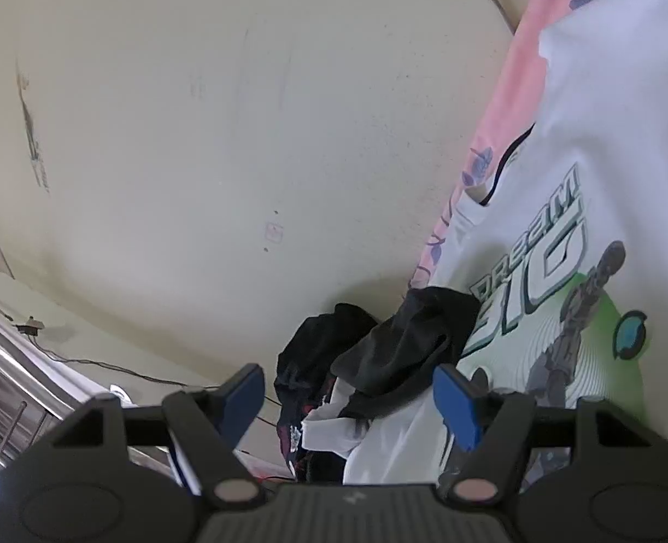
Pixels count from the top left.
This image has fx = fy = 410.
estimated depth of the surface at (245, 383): 10.5 centimeters.
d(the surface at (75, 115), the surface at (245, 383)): 60.6 centimeters.
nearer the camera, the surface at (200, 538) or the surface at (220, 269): The surface at (200, 538).
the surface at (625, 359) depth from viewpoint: 9.0 centimeters.
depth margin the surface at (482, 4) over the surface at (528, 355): 14.0 centimeters.
